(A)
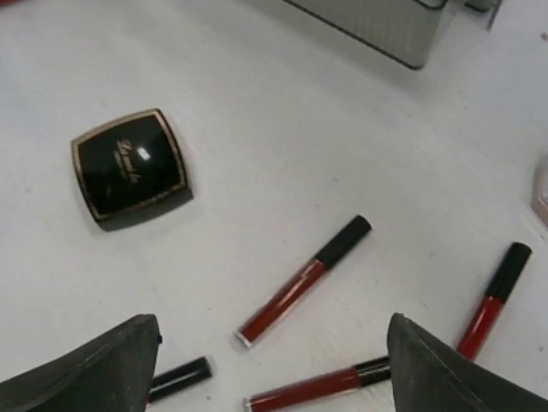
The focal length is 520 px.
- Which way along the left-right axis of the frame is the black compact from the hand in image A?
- left
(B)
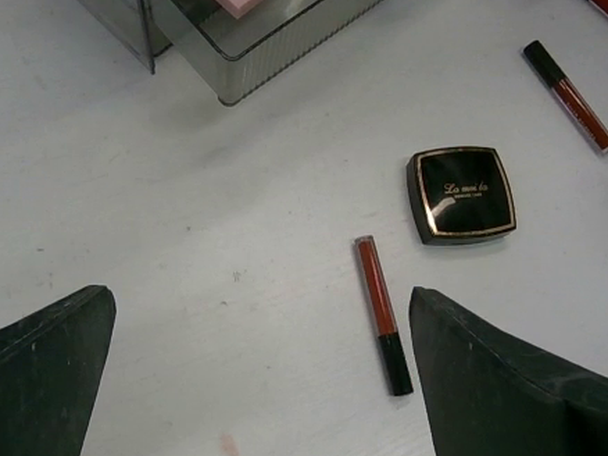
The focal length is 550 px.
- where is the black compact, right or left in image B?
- right
